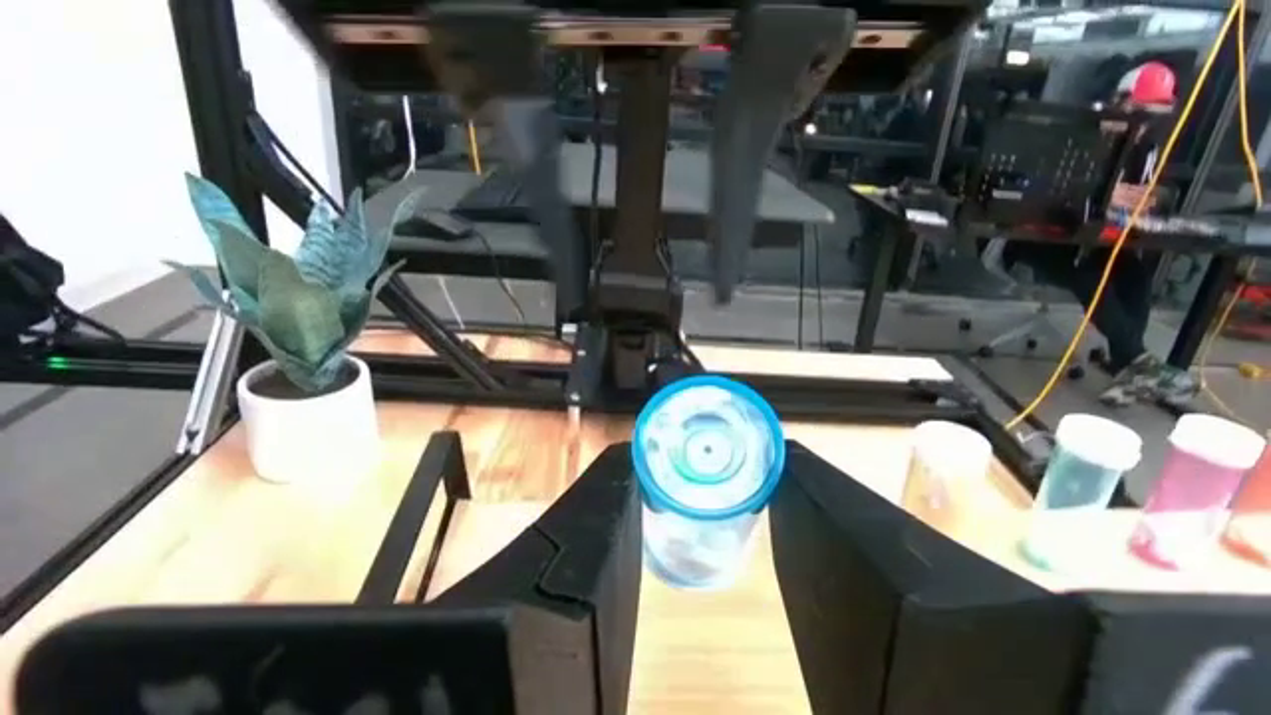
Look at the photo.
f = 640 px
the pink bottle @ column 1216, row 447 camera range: 25.0cm.
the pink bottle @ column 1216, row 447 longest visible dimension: 6.6cm.
